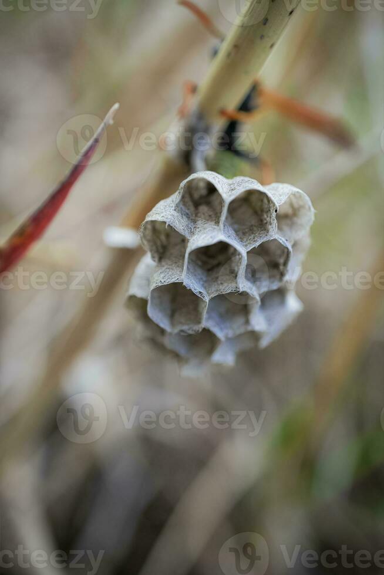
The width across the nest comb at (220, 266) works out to 0.019 meters.
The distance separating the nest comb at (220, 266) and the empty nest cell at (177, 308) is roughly 0.006 meters.
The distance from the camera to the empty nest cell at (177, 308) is 0.057 meters.
